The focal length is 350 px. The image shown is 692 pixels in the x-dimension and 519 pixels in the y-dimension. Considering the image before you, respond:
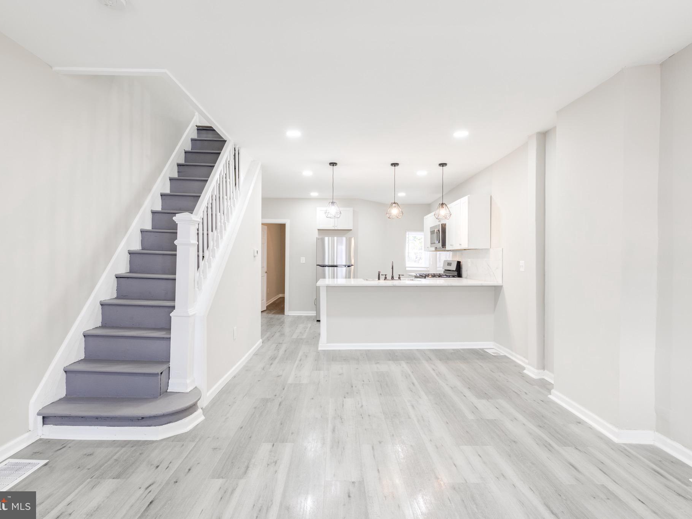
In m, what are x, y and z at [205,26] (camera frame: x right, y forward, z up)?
(-0.80, 1.98, 1.33)

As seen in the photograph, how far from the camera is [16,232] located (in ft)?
7.02

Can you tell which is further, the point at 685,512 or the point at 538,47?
the point at 538,47

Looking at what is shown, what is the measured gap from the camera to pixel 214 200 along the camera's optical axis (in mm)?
3331

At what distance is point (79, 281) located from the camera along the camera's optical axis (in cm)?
273

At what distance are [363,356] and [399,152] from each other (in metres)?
2.55

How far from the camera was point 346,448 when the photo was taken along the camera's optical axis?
7.38 feet

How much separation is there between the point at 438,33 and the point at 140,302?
301 cm

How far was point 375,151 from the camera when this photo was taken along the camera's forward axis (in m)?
4.23

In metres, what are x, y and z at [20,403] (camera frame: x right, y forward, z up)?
(-2.08, 2.19, -0.92)

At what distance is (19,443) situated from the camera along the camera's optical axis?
2158 millimetres

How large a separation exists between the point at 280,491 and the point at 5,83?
286 cm

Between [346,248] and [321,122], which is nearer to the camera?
[321,122]

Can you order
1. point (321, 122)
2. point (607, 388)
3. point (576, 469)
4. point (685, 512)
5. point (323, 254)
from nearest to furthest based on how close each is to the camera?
point (685, 512)
point (576, 469)
point (607, 388)
point (321, 122)
point (323, 254)

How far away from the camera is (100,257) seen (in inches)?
118

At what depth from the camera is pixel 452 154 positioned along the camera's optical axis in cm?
436

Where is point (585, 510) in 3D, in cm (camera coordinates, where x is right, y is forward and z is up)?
(116, 171, -122)

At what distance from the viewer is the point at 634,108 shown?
2418 millimetres

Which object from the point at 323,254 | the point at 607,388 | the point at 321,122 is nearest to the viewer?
the point at 607,388

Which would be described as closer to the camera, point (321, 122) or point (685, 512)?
point (685, 512)

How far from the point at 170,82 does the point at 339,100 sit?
129 centimetres

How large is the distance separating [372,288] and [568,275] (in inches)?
93.5

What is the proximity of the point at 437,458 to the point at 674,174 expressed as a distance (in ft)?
7.70
